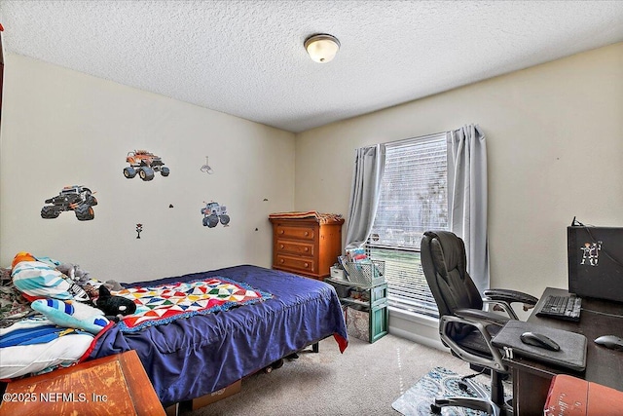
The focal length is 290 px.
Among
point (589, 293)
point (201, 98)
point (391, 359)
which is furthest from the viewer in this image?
point (201, 98)

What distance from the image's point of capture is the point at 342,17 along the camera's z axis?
174 centimetres

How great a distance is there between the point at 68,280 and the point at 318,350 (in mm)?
2040

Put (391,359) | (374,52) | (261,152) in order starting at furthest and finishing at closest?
1. (261,152)
2. (391,359)
3. (374,52)

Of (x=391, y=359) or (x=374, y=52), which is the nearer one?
(x=374, y=52)

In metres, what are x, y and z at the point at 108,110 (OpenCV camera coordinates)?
(-1.85, -0.89, 2.61)

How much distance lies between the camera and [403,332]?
9.94 ft

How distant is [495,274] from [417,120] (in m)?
1.67

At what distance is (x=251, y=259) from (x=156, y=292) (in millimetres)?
1593

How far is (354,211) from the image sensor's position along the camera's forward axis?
3.41 meters

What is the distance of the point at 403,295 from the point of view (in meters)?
3.16

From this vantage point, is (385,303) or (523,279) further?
(385,303)

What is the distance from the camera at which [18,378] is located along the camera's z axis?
1.08m

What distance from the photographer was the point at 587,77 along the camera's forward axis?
210 centimetres

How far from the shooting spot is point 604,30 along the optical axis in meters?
1.86

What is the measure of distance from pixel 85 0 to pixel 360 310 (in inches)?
127

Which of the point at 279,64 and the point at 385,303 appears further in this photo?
the point at 385,303

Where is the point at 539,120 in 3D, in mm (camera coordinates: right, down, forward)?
(1828, -701, 2289)

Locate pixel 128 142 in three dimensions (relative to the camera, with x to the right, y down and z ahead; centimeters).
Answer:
(-174, -62, 272)

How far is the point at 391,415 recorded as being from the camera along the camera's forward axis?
1847 mm

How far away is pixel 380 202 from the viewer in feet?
10.9

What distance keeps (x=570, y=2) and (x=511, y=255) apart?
5.79 feet

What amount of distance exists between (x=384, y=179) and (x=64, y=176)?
3038mm
